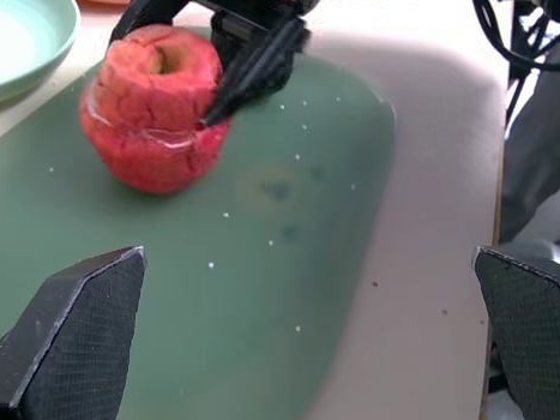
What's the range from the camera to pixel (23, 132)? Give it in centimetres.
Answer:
26.4 cm
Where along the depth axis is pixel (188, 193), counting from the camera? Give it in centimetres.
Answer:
25.1 cm
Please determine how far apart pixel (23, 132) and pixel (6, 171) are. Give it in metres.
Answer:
0.033 m
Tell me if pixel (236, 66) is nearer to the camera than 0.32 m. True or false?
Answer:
True
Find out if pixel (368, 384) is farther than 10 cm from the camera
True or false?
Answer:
True
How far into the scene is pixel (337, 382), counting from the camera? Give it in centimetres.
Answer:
19.7 cm
